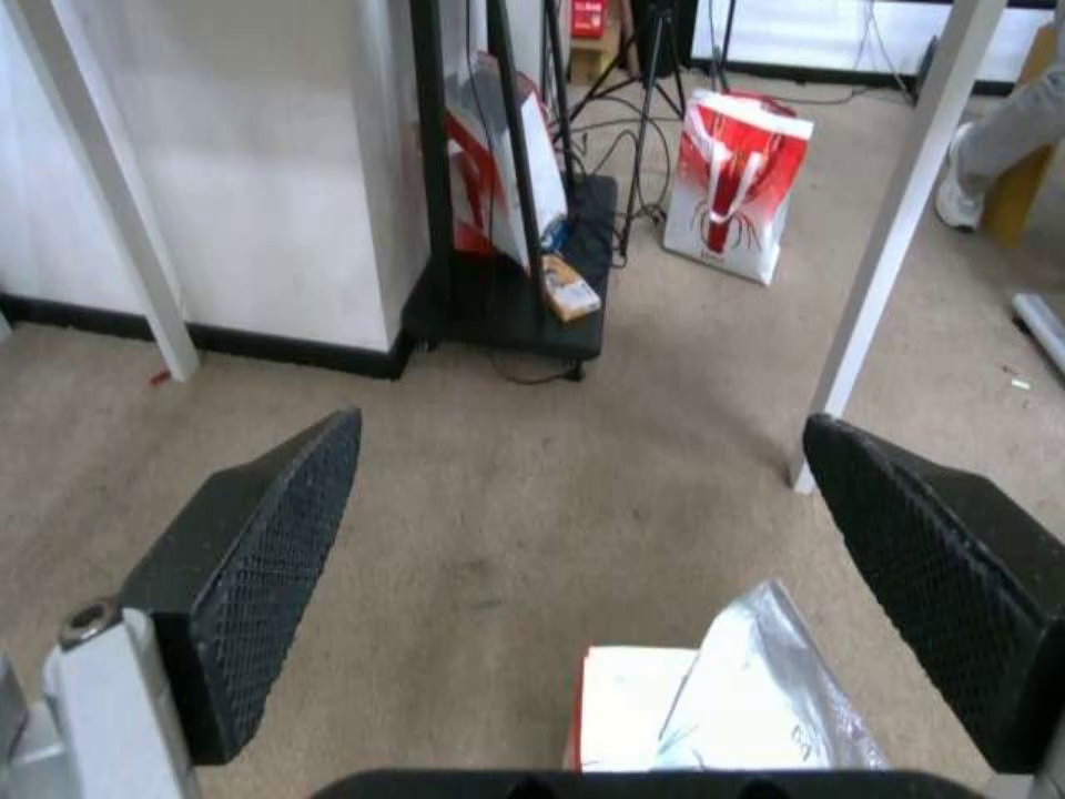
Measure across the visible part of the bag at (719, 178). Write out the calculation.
True span ≈ 26.7 cm
Opposite edges: (677, 167), (788, 197)
Apparent span = sqrt((788 - 677)^2 + (197 - 167)^2) = 115 px
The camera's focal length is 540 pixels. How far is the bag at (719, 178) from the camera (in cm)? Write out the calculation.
Depth = focal length * true span / apparent span = 540 * 26.7 / 115 = 125.4 cm
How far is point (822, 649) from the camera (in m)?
0.764
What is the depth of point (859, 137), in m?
2.085
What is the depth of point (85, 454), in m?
0.962
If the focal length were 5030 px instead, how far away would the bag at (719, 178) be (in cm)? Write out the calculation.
Depth = focal length * true span / apparent span = 5030 * 26.7 / 115 = 1167.8 cm
